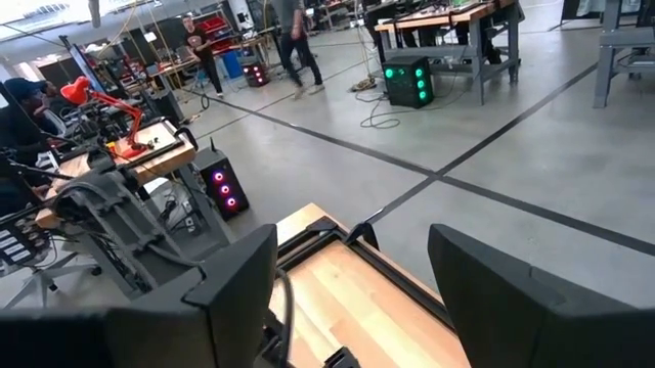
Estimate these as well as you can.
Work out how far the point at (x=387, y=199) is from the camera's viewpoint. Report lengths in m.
~2.33 m
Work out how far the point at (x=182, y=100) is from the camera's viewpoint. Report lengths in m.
~6.78 m
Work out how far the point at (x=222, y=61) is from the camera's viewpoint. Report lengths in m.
~6.69 m
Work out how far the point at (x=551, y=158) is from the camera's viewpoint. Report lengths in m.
~2.20 m
